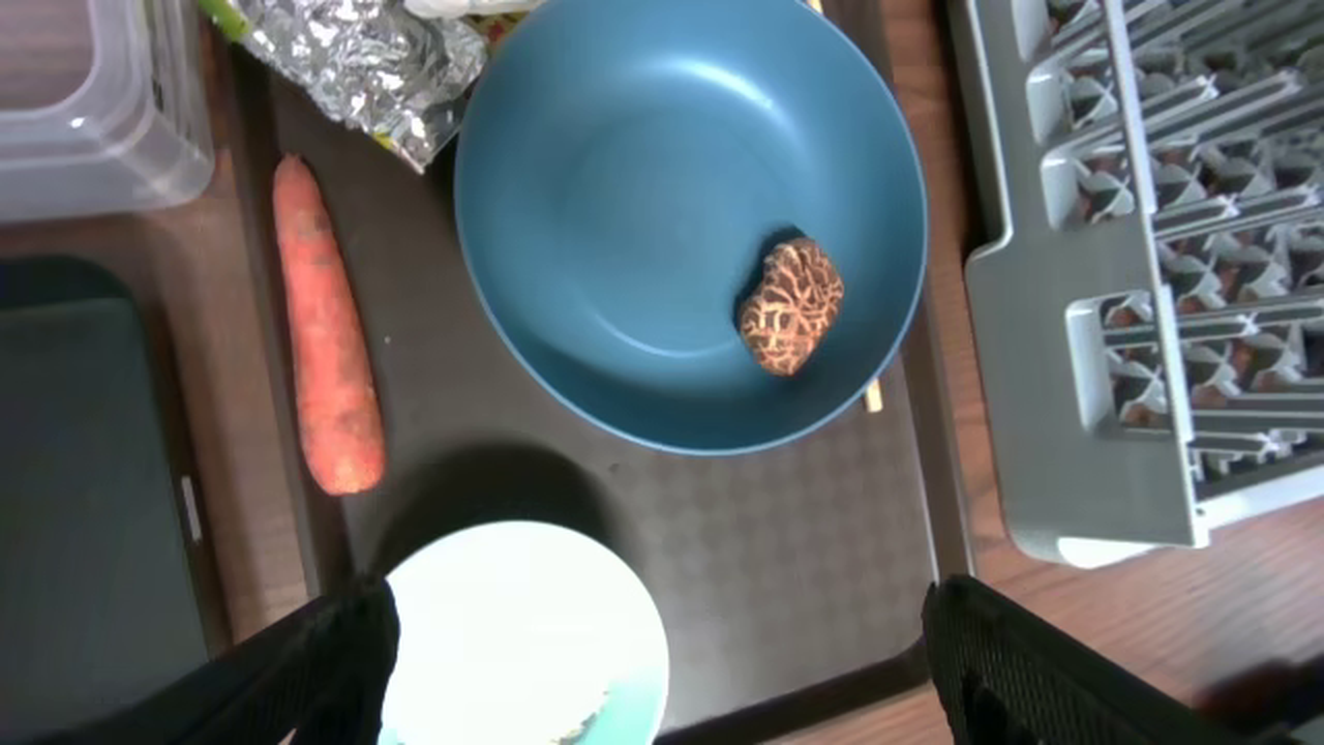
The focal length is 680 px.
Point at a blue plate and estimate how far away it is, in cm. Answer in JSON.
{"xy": [687, 133], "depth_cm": 31.7}
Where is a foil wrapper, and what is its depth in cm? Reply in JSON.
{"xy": [383, 65], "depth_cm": 26.7}
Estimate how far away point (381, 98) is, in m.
0.268
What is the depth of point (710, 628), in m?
0.313
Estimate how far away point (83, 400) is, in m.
0.248
